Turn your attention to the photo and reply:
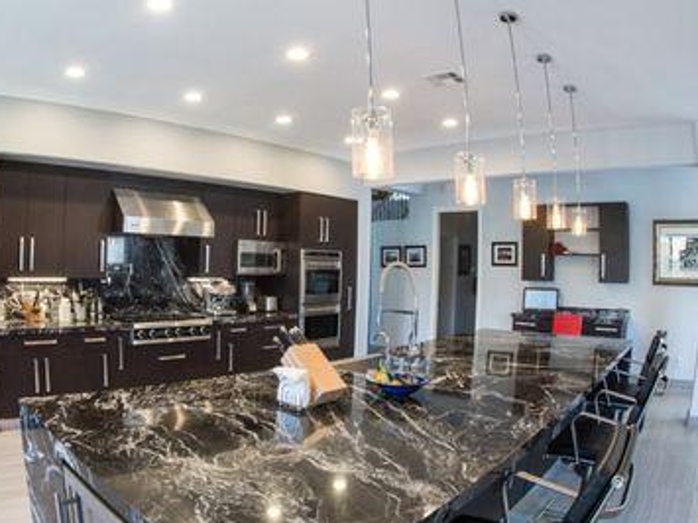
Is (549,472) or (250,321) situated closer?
(549,472)

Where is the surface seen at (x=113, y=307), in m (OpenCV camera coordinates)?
(-2.32, 0.45, 5.00)

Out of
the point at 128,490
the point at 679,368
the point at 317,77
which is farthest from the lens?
the point at 679,368

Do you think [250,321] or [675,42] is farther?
[250,321]

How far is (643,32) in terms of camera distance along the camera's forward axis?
347cm

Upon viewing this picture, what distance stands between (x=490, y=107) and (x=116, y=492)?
14.8 feet

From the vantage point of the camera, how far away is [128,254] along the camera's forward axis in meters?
5.11

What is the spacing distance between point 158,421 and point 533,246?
641 cm

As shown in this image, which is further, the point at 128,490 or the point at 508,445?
the point at 508,445

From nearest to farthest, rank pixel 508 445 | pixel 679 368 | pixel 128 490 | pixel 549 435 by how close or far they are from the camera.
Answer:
1. pixel 128 490
2. pixel 508 445
3. pixel 549 435
4. pixel 679 368

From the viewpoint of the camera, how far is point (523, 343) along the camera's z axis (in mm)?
4675

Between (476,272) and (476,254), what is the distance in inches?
11.6

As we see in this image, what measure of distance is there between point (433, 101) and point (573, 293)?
405 cm

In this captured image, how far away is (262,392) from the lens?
2538mm

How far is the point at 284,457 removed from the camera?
172cm

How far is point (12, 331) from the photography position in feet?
13.1

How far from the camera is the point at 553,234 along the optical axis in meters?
7.54

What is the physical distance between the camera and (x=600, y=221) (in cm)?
738

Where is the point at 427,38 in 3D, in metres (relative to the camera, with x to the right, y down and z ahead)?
(0.46, -1.38, 3.45)

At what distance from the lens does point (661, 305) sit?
7.35 meters

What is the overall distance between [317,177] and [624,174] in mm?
3927

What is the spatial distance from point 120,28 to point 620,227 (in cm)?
633

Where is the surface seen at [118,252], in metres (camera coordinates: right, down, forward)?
(-2.27, -0.09, 5.02)
